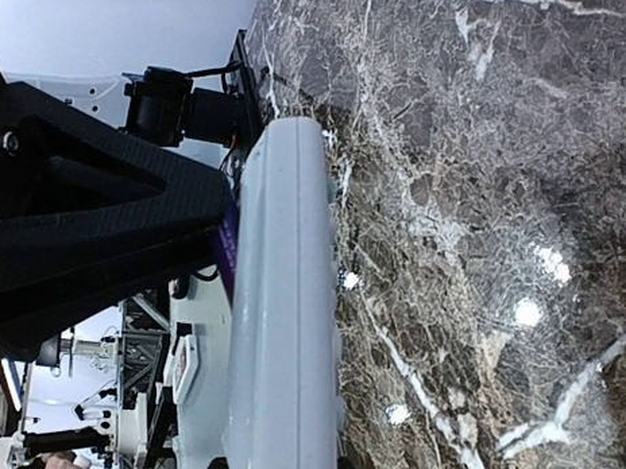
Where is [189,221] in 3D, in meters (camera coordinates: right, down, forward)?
(-0.029, -0.003, 0.106)

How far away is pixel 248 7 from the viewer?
629mm

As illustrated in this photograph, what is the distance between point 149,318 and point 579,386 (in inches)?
147.81

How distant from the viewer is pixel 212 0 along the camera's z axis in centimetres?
60.8

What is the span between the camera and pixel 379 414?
8.57 inches

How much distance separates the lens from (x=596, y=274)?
12.4cm

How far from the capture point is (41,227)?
96mm

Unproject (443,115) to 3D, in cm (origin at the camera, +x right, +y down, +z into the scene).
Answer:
(6.1, -5.5, 20.5)

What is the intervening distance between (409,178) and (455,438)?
0.404 ft

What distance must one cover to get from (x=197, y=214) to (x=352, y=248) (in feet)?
0.56

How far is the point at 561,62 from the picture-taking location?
0.468 feet

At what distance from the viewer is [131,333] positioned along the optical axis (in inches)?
130.21

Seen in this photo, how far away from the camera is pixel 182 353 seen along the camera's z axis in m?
0.62

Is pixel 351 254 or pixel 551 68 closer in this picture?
pixel 551 68

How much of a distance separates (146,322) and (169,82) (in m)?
3.38

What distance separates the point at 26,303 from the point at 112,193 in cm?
4.1

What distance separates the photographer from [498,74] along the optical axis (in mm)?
173

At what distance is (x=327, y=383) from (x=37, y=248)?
0.07 metres

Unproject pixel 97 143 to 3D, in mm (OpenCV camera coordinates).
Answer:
(-58, -25, 115)

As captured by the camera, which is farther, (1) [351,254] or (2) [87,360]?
(2) [87,360]

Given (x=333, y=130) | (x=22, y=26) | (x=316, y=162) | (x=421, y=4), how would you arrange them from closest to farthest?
(x=316, y=162) → (x=421, y=4) → (x=333, y=130) → (x=22, y=26)

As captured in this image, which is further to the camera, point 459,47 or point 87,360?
point 87,360

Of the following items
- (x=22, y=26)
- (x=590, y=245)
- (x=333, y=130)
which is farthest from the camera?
(x=22, y=26)
